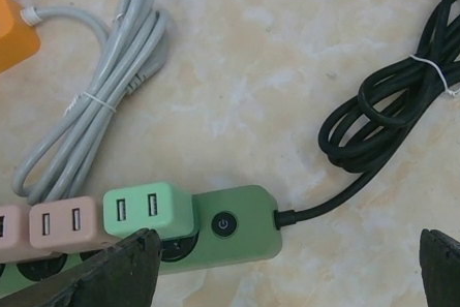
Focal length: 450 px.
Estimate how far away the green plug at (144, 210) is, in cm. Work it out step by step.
Physical size ≈ 4.9 cm
Edge pixels: (103, 210), (193, 210)
Size in the image = 193 - 103 = 90 px
Distance from the camera = focal length × physical size / size in the image = 450 × 4.9 / 90 = 24.5 cm
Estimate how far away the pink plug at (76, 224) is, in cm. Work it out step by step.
Physical size ≈ 4.2 cm
Edge pixels: (30, 232), (102, 220)
Size in the image = √((102 - 30)² + (232 - 220)²) = 73 px
Distance from the camera = focal length × physical size / size in the image = 450 × 4.2 / 73 = 25.9 cm
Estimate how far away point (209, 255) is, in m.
0.28
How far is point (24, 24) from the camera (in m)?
0.35
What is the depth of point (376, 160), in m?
0.28
